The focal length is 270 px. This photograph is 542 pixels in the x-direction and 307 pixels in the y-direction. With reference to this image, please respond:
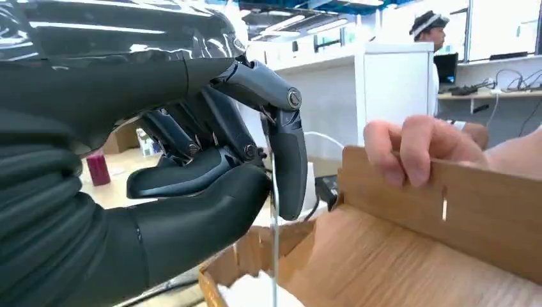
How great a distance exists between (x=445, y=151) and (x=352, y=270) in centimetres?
11.9

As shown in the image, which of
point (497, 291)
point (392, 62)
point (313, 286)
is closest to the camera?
point (497, 291)

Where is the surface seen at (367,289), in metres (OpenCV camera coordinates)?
(0.064, 0.094, 0.190)

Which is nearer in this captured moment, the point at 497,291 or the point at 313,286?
the point at 497,291

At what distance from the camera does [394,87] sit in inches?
17.18

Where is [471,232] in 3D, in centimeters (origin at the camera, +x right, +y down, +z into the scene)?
(13.1, 5.2, 18.1)

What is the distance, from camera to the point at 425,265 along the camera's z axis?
7.48 inches

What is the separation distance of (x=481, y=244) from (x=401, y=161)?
0.239ft

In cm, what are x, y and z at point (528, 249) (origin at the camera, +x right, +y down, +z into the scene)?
(14.6, 5.5, 15.7)

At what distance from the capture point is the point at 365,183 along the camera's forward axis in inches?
9.91

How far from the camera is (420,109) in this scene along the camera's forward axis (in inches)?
19.18

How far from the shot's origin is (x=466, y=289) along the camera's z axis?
166mm

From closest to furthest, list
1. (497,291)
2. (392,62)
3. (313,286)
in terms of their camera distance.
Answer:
(497,291), (313,286), (392,62)

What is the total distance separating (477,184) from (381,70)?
0.282 m

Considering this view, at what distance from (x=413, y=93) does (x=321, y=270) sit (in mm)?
378

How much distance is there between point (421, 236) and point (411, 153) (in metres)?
0.069

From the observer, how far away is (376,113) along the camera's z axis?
420 mm

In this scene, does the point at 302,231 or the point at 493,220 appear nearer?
the point at 493,220

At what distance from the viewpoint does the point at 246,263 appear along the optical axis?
23.1 centimetres

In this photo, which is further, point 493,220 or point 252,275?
point 252,275

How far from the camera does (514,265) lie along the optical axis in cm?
16.4

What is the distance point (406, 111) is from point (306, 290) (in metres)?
0.372

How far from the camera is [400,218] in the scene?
0.227m
